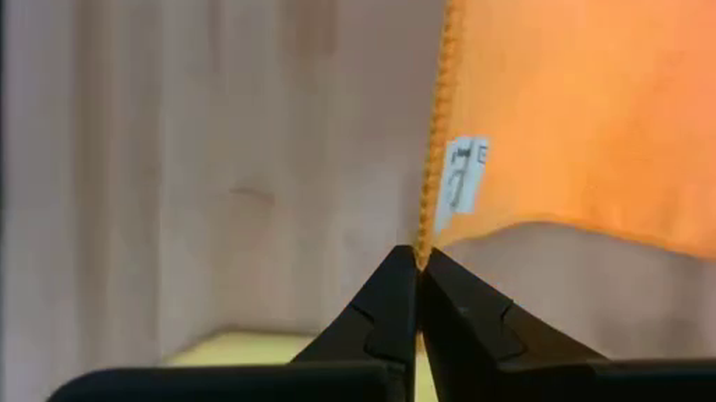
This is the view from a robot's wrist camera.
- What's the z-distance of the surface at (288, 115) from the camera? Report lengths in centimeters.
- approx. 32.1 centimeters
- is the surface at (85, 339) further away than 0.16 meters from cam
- yep
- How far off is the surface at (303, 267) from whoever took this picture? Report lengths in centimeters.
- approx. 31.9 centimeters
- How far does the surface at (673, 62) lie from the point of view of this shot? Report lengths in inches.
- approx. 10.1 inches
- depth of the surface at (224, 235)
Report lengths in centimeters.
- approx. 33.2 centimeters
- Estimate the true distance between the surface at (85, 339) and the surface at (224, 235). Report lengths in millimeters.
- approx. 139 millimeters
